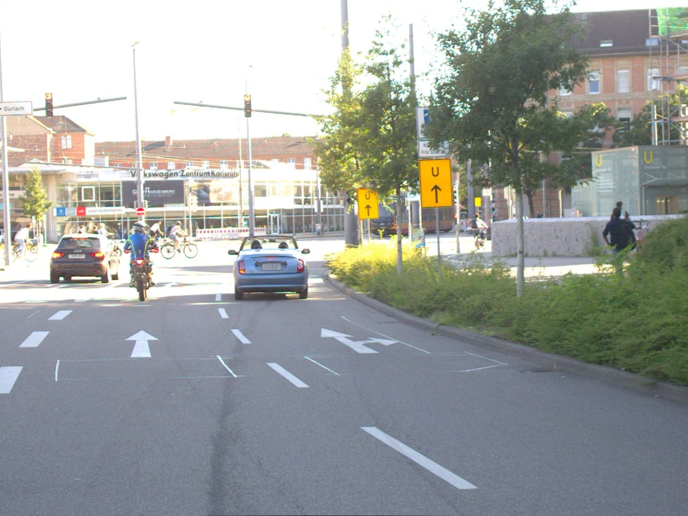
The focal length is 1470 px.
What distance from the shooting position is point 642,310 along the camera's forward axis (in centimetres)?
1596

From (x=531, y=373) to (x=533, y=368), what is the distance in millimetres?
471

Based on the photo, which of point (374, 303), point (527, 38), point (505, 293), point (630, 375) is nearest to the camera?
point (630, 375)

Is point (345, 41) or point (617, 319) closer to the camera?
point (617, 319)

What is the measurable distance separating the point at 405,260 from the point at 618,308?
21.0 meters

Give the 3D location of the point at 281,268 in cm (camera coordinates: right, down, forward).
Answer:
(-135, 22, 3195)

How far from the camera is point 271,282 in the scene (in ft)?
105

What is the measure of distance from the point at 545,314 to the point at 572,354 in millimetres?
1886

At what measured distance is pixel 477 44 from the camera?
20601 mm

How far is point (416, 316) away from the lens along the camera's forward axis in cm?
2538

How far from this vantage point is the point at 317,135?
148 ft

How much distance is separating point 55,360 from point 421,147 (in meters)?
16.1

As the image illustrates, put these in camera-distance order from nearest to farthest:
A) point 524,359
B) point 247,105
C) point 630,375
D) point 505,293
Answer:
point 630,375 < point 524,359 < point 505,293 < point 247,105

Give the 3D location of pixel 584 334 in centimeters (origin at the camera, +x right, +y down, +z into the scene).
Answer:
(265, 84, 1632)

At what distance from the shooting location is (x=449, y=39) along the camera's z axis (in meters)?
20.3

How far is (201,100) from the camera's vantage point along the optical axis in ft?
169

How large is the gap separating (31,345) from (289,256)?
1223cm

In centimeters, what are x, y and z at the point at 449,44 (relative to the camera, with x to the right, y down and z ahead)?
(144, -291, 2022)

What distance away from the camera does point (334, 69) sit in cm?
4363

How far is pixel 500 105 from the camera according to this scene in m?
20.7

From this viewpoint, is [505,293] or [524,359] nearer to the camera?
[524,359]

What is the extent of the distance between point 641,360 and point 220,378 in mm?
4418

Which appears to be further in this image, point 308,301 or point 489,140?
point 308,301
